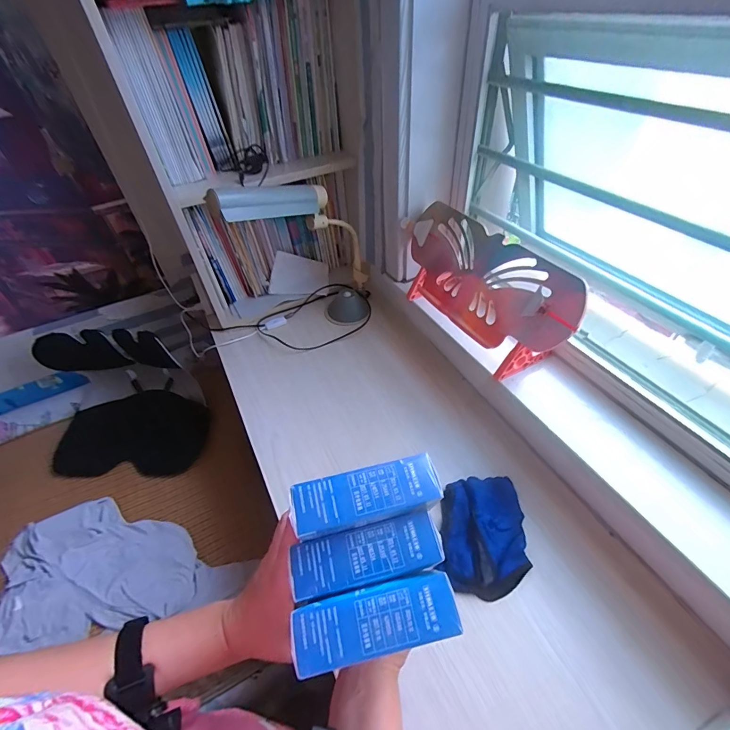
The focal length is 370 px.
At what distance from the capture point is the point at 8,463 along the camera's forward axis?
3.793 ft

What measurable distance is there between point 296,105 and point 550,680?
47.08 inches

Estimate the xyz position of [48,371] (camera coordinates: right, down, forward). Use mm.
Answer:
(-1038, 22, 1225)

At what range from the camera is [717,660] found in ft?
1.734

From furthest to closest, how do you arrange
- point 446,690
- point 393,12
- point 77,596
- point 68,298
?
point 68,298, point 77,596, point 393,12, point 446,690

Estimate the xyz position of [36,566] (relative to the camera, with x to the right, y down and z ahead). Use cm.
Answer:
(-79.8, 48.9, 90.8)

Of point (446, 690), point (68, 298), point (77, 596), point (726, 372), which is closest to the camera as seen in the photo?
point (446, 690)

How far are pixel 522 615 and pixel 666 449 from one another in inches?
14.29

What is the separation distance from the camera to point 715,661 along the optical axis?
20.75 inches

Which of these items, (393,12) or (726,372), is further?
(726,372)

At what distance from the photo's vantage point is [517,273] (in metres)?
0.683

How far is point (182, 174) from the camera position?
2.830 ft

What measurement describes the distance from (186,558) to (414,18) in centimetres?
123.8

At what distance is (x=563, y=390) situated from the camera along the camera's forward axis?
71.4 cm

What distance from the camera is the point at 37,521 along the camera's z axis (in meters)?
0.993

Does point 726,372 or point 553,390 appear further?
point 726,372

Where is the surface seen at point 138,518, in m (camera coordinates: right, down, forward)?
(-0.626, 0.423, 1.034)

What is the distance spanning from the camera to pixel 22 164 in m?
0.885

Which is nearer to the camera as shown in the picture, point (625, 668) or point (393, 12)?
point (625, 668)

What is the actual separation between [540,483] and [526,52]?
2.630 feet

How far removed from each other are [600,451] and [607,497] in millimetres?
77

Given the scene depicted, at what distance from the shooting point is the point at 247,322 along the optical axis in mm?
1079

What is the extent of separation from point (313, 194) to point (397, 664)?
80.7cm
